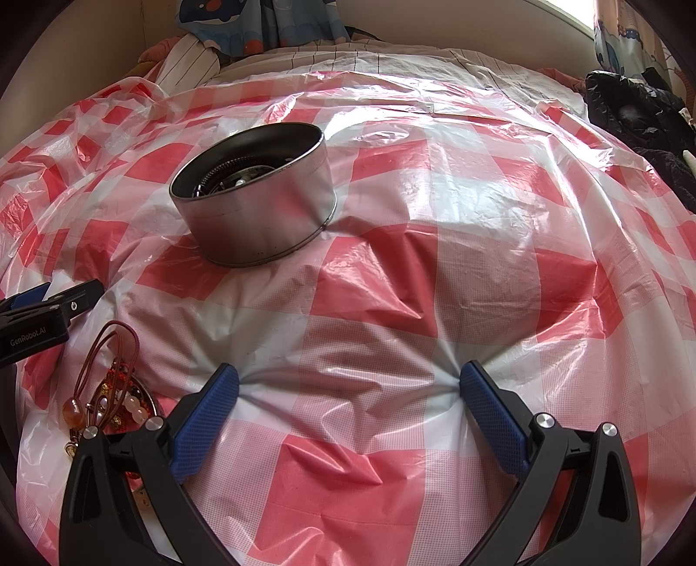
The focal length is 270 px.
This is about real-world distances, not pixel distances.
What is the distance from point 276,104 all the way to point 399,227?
265mm

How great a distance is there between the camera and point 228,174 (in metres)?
0.160

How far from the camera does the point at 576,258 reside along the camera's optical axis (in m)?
0.111

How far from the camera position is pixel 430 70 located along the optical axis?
1.441 feet

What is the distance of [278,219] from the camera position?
12.6 centimetres

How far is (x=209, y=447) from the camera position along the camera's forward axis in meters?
0.073

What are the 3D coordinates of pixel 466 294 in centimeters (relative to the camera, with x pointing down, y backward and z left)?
(0.1, -11.1, -5.2)

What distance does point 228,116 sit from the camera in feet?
0.760

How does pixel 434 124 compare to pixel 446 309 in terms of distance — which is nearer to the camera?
pixel 446 309

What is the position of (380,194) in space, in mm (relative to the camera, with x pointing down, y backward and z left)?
(-57, -149, -18)

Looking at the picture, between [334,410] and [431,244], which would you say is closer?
[334,410]

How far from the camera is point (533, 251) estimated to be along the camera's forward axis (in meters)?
0.116

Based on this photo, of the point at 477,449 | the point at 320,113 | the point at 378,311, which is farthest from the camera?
the point at 320,113

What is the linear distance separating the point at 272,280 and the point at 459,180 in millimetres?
128

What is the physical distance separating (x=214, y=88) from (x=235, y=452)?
525 mm

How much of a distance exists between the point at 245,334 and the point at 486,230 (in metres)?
0.127

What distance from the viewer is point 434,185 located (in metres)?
0.148

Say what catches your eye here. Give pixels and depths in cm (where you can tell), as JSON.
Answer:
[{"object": "checked sheet", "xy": [435, 283], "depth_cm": 11.4}, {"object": "blue patterned curtain", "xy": [260, 21]}, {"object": "tin", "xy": [257, 204], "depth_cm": 11.5}]
